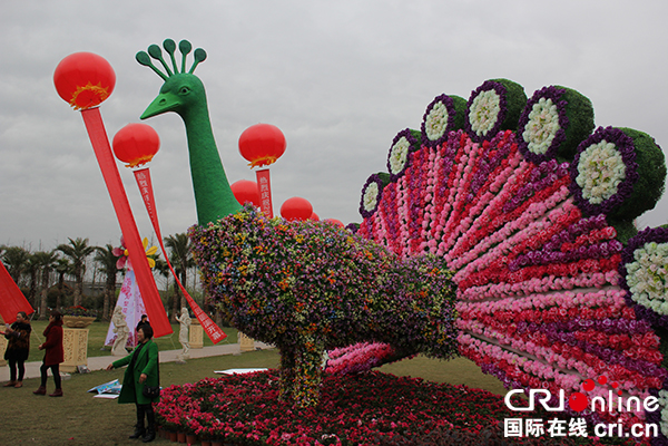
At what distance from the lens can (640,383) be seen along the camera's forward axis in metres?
3.51

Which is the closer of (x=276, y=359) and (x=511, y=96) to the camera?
(x=511, y=96)

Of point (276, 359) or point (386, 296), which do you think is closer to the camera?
point (386, 296)

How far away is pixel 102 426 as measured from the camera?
5371 millimetres

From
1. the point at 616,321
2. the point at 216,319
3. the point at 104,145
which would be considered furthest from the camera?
the point at 216,319

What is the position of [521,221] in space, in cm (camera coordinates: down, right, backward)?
(-2, 194, -455)

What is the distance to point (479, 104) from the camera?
530cm

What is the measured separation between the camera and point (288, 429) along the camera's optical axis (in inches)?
175

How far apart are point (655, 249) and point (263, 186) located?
6545 mm

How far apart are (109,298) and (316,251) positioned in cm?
2753

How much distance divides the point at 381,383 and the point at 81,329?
6929 mm

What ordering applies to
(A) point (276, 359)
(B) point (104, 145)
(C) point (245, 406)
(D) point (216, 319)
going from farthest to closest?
(D) point (216, 319) → (A) point (276, 359) → (B) point (104, 145) → (C) point (245, 406)

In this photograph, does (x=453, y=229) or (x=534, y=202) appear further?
(x=453, y=229)

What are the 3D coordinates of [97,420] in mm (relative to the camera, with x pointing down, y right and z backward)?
(2523, -3020, -5617)

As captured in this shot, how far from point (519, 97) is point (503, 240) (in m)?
1.63

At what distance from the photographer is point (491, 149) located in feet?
16.7

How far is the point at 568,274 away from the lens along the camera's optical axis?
4078 millimetres

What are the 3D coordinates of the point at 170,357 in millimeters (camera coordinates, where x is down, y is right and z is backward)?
(3754, -4564, -12312)

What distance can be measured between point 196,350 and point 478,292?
37.5 feet

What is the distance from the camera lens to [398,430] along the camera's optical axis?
4520 millimetres

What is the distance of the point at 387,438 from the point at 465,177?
10.1 feet

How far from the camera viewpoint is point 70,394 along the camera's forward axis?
23.7 ft

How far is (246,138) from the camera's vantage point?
25.2 feet
